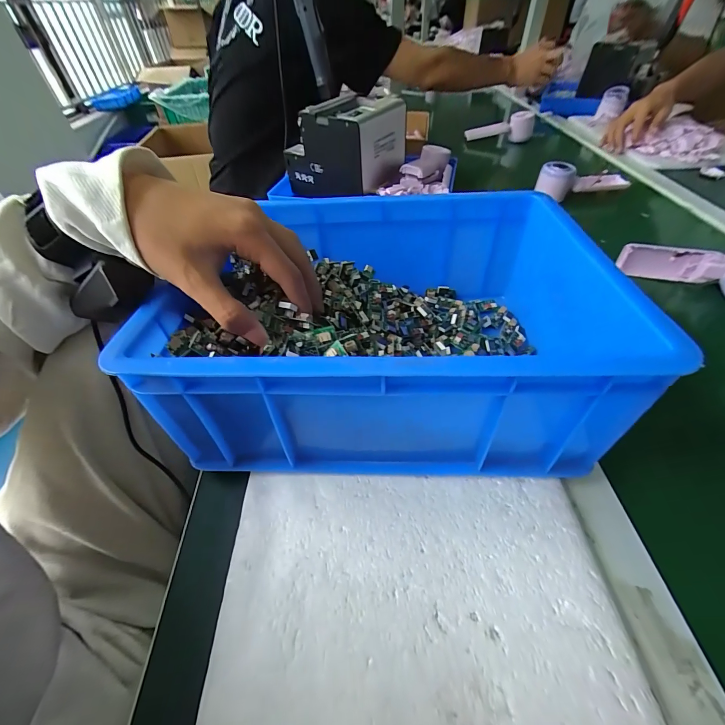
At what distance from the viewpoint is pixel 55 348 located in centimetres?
28.3

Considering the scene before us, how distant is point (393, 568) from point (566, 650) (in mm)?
107

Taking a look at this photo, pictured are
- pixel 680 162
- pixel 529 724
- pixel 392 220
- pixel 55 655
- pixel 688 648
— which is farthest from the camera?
pixel 680 162

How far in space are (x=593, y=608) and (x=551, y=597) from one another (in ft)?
0.079

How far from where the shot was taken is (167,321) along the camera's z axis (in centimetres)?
24.2

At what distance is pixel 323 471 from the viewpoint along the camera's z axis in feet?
0.896

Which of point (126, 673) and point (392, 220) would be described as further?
point (392, 220)

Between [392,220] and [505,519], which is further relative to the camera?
[392,220]

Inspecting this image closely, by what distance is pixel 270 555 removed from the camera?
23.7 cm

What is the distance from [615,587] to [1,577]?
1.359 ft

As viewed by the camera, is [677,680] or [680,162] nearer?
[677,680]

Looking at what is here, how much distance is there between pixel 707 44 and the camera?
0.838 metres

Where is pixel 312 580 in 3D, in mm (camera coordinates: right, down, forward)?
(-34, 148, 227)

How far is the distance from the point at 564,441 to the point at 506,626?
0.122m

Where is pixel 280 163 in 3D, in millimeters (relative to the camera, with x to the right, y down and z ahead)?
(-195, -473, 795)

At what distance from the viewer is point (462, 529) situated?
243 millimetres

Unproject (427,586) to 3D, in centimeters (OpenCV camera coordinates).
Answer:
(4.3, 14.8, 22.1)

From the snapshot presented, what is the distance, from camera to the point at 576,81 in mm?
1113

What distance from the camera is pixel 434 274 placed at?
1.368 ft

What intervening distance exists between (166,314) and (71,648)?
261mm

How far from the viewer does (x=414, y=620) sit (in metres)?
0.209

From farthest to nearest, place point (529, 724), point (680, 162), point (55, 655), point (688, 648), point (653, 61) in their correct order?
point (653, 61)
point (680, 162)
point (55, 655)
point (688, 648)
point (529, 724)

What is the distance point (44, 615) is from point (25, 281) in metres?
0.245
